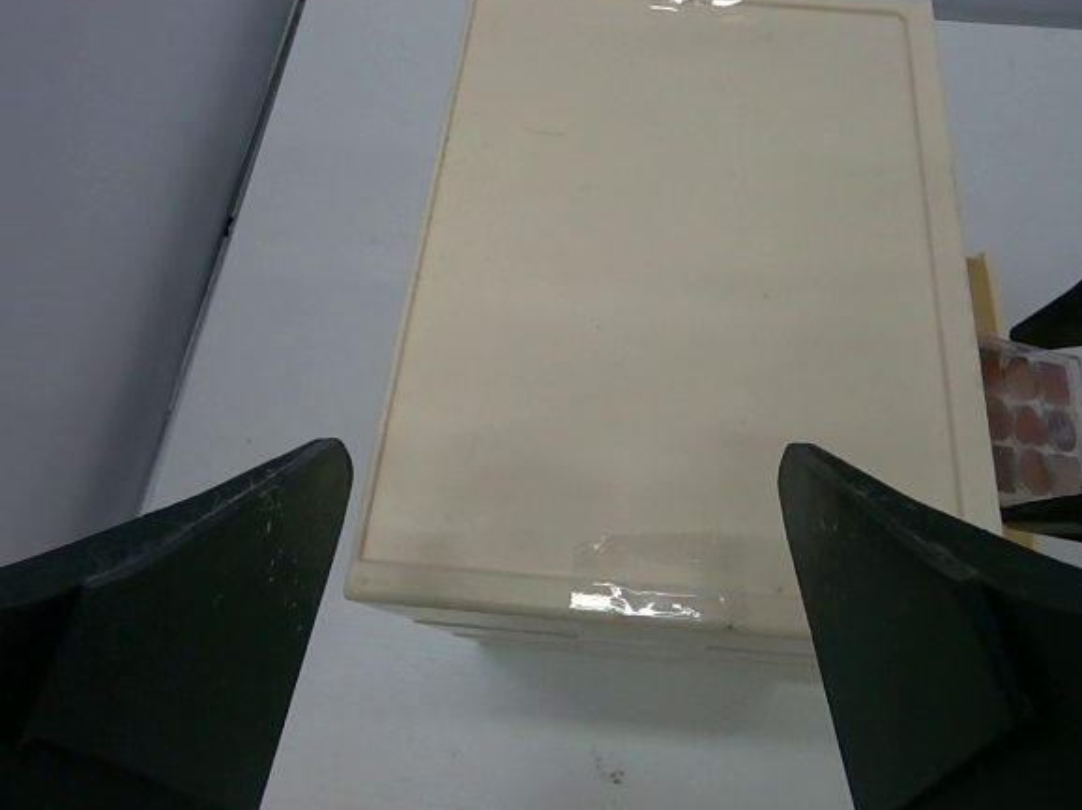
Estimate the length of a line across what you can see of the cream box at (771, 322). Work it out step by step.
Real size ≈ 16.5 cm
Edge pixels: (411, 291), (974, 340)
Apparent size = √((974 - 411)² + (340 - 291)²) = 565 px
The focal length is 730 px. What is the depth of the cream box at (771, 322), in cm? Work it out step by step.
Distance = focal length · real size / apparent size = 730 · 16.5 / 565 = 21.3 cm
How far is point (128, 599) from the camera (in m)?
0.08
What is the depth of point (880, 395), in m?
0.20
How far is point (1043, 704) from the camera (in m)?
0.07
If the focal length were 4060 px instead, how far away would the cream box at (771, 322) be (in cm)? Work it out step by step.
Distance = focal length · real size / apparent size = 4060 · 16.5 / 565 = 118.6 cm
